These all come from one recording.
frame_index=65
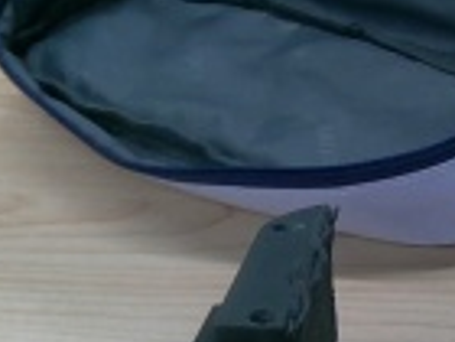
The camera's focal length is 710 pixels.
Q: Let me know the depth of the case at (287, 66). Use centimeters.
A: ~30.2 centimeters.
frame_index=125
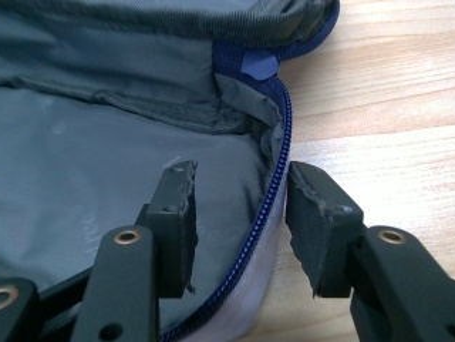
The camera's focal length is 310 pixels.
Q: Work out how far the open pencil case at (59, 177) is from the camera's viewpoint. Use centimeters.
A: ~12.9 centimeters.
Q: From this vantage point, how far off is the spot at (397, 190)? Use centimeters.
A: ~12.8 centimeters.
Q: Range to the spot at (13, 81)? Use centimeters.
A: ~16.0 centimeters.
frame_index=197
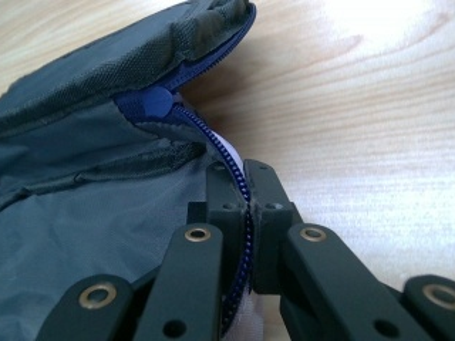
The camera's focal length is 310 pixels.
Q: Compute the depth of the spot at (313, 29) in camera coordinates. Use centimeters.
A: ~16.2 centimeters.
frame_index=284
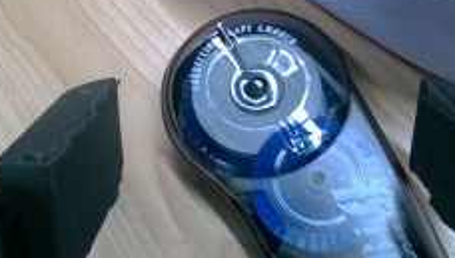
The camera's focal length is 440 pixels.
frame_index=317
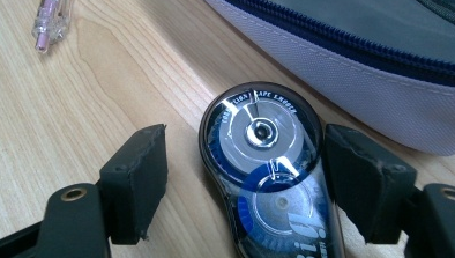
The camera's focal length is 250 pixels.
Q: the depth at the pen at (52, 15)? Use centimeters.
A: ~14.2 centimeters.
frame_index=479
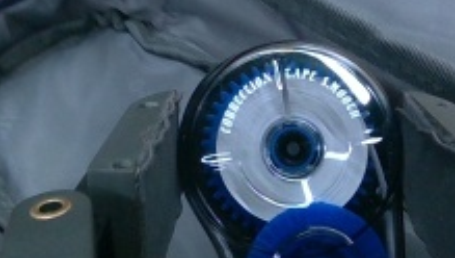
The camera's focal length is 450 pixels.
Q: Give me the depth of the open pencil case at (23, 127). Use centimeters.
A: ~17.7 centimeters.
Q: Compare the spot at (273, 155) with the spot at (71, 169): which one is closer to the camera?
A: The spot at (273, 155).
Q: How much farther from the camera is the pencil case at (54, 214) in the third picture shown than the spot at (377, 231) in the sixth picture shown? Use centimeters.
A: 8.8 centimeters.
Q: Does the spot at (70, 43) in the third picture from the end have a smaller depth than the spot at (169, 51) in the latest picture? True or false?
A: True.
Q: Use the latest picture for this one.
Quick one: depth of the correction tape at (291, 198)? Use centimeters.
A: ~9.1 centimeters.
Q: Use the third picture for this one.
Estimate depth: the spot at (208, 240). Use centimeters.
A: ~6.9 centimeters.
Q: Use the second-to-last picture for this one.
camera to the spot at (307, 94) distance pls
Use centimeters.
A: ~12.3 centimeters.
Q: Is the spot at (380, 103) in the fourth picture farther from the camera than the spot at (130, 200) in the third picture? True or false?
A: False.
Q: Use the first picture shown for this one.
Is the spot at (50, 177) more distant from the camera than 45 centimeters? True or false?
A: False.
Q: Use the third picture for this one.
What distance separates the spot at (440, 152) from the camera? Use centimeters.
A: ~11.6 centimeters.
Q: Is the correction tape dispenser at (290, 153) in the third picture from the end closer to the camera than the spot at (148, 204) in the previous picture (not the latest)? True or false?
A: False.
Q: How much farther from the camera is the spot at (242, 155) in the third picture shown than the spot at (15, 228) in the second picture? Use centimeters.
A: 3.6 centimeters.
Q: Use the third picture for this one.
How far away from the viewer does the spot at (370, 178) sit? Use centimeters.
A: ~12.2 centimeters.
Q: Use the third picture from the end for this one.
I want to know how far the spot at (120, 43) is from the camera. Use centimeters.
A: ~13.8 centimeters.
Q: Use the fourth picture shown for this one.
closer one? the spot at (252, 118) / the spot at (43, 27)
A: The spot at (252, 118).
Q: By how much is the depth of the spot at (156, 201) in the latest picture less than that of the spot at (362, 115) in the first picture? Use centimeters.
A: 19.2 centimeters.
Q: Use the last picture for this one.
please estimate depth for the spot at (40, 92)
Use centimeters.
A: ~18.8 centimeters.
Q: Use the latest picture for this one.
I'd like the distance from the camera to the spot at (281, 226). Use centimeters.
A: ~8.6 centimeters.
